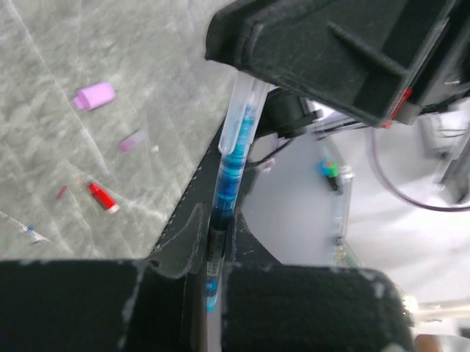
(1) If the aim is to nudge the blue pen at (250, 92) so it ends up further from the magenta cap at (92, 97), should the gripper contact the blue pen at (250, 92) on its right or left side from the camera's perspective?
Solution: Left
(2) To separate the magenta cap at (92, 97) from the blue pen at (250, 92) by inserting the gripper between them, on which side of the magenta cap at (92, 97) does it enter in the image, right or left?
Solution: Right
